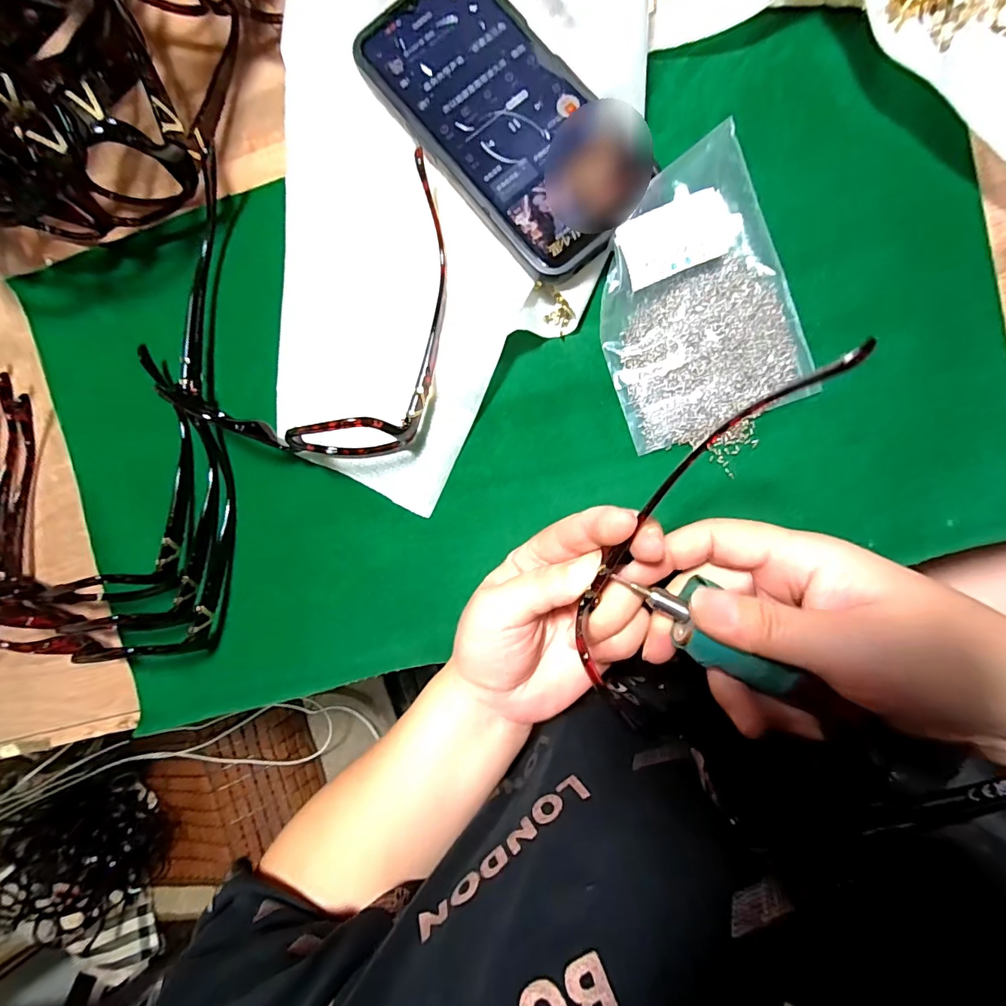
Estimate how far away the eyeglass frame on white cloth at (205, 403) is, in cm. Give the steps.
Opposite edges: (159, 394), (434, 197)
Real size ≈ 18.4 cm
Size in pixels = sqrt((434 - 159)^2 + (394 - 197)^2) = 338 px
Focal length ≈ 470 px
Distance = focal length * real size / size in pixels = 470 * 18.4 / 338 = 25.6 cm
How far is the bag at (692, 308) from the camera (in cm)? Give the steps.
Opposite edges: (730, 118), (640, 455)
Real size ≈ 17.3 cm
Size in pixels = sqrt((730 - 640)^2 + (455 - 118)^2) = 349 px
Distance = focal length * real size / size in pixels = 470 * 17.3 / 349 = 23.3 cm
